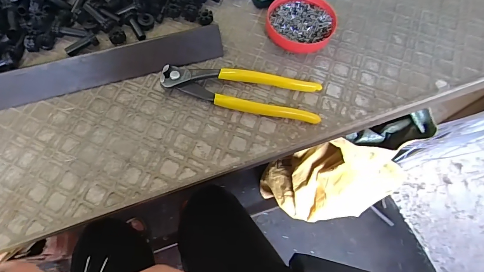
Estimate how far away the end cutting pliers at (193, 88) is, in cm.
32.0
